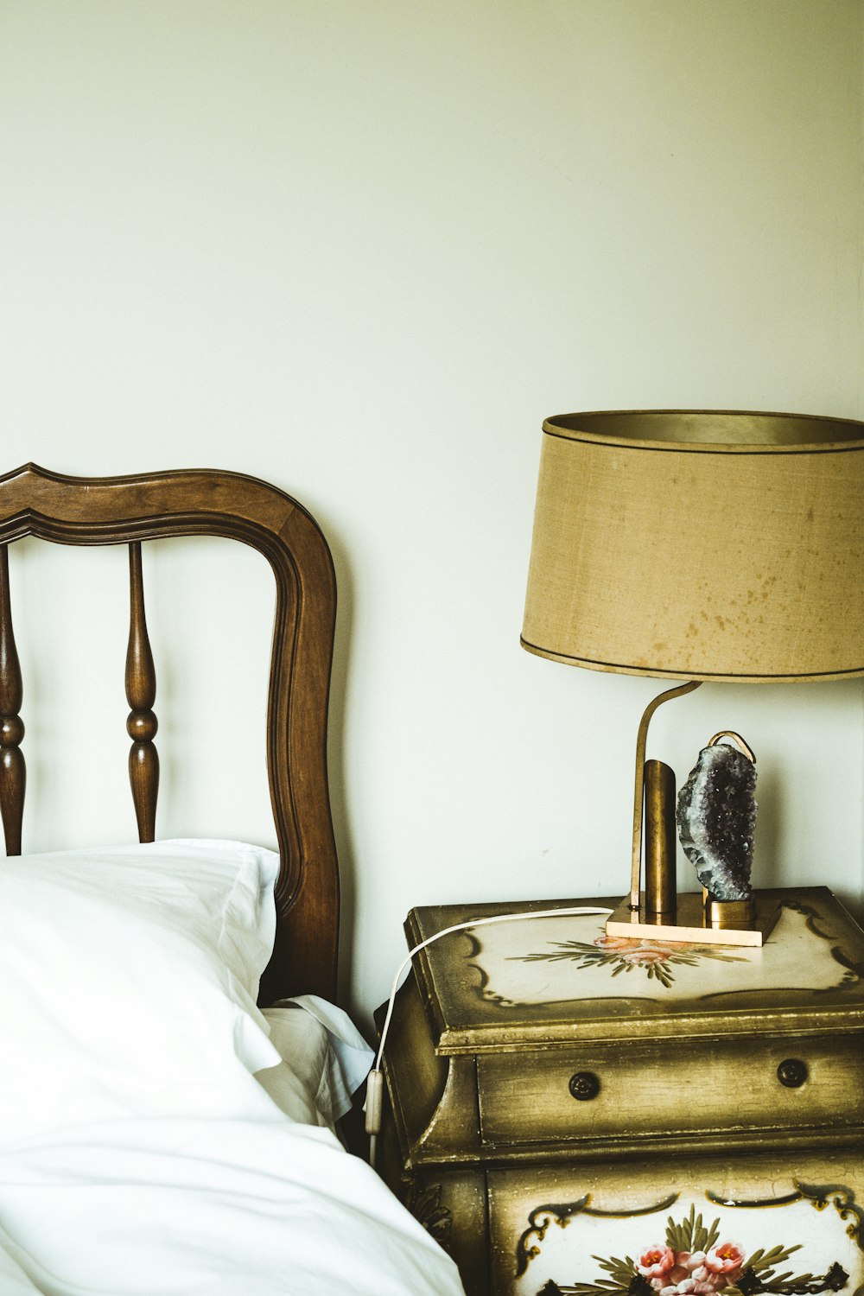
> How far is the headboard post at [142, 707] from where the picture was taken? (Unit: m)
The depth is 1.77m.
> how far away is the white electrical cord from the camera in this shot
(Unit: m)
That's 1.76m.
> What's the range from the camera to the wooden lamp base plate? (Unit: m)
Roughly 1.75m from the viewpoint.
